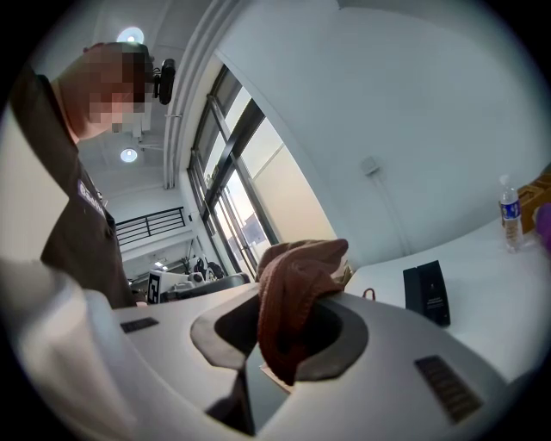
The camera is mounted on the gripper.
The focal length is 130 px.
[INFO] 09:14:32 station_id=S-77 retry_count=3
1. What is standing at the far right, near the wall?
A clear plastic bottle
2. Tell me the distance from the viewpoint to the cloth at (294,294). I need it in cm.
The cloth at (294,294) sits about 7.5 cm away.
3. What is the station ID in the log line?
The station ID is S-77.
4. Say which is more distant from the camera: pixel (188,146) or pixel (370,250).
The farther one is pixel (188,146).
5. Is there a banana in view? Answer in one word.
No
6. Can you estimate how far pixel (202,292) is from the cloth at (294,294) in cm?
~14.2 cm
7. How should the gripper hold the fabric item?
Pinch a fold firmly and lift slowly
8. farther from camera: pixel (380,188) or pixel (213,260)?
Pixel (213,260), I'd say.
